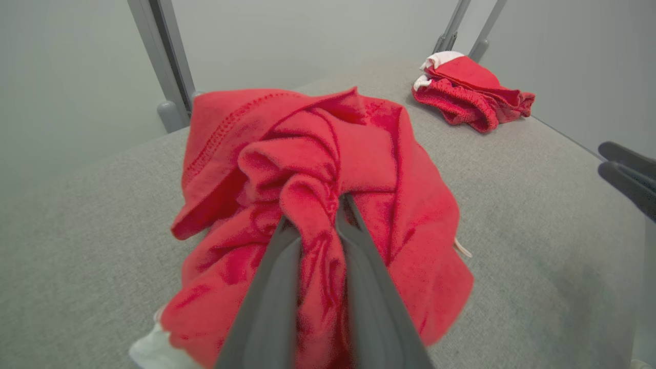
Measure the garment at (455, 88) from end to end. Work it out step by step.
Real span ≈ 15.0 cm
Endpoints: (421, 69), (511, 120)
Apparent span = √((511 − 421)² + (120 − 69)²) = 103 px
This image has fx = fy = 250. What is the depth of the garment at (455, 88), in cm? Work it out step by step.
Distance = focal length × real span ÷ apparent span = 250 × 15.0 ÷ 103 = 36.4 cm
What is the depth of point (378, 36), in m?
0.793
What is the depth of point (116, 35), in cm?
40.0
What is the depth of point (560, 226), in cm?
25.9
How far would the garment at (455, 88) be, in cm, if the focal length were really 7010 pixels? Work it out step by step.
Distance = focal length × real span ÷ apparent span = 7010 × 15.0 ÷ 103 = 1020.9 cm
